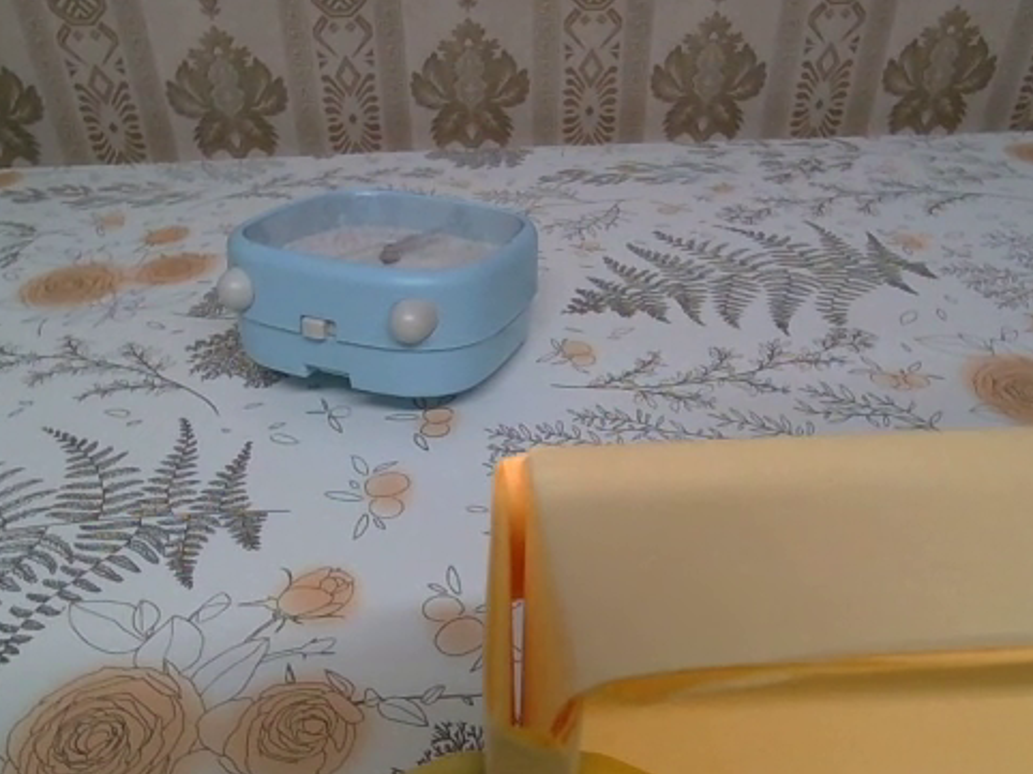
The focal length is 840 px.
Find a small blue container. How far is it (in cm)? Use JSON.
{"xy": [397, 292], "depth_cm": 23.6}
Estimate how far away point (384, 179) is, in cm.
43.6
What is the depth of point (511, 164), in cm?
45.2
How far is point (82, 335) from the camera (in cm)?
31.2
